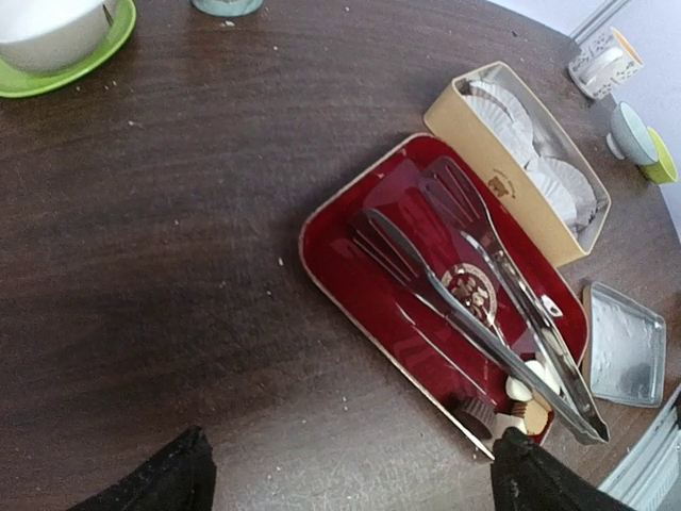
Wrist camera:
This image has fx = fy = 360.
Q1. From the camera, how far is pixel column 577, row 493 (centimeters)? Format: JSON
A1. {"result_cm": 5.4}

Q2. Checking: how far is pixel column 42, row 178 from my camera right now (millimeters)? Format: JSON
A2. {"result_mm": 178}

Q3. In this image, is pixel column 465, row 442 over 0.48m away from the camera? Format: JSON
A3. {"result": false}

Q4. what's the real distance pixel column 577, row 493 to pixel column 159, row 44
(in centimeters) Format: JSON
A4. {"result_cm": 36.9}

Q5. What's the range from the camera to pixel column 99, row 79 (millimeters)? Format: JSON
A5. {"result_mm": 211}

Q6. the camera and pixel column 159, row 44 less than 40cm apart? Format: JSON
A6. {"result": true}

